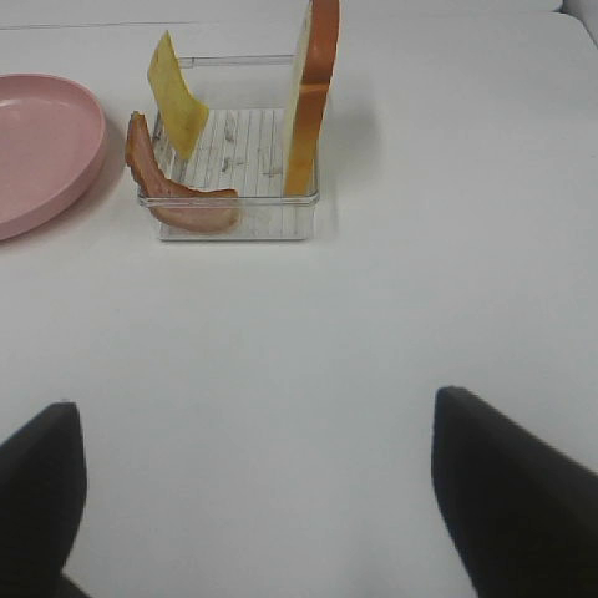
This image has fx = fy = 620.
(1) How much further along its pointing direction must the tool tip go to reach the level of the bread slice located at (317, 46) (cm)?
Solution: 33.8 cm.
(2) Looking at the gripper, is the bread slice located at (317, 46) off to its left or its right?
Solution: Right.
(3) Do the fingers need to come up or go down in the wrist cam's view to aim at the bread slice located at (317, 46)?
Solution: Up.
